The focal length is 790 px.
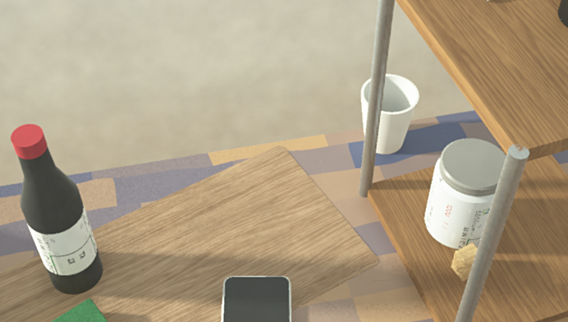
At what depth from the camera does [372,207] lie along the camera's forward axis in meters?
0.97

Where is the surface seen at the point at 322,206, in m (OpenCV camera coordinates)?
(0.048, 0.056, 0.969)

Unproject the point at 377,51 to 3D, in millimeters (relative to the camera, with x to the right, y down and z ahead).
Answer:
(96, -112, 804)

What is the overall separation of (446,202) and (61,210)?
16.03 inches

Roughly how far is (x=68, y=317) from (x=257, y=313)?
0.20 meters

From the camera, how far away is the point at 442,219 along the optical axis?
879 millimetres

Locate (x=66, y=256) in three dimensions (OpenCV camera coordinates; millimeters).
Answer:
(-232, 102, 832)

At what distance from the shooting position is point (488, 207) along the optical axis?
846 mm

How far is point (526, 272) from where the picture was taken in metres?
0.89

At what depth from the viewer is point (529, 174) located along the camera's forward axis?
0.98 m

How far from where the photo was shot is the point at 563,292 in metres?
0.87

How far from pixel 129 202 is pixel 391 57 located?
0.53 meters

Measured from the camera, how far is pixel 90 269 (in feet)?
2.86

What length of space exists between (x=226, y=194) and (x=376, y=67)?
10.72 inches

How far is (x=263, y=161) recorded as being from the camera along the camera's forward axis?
1019 millimetres

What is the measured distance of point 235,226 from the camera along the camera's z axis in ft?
3.12
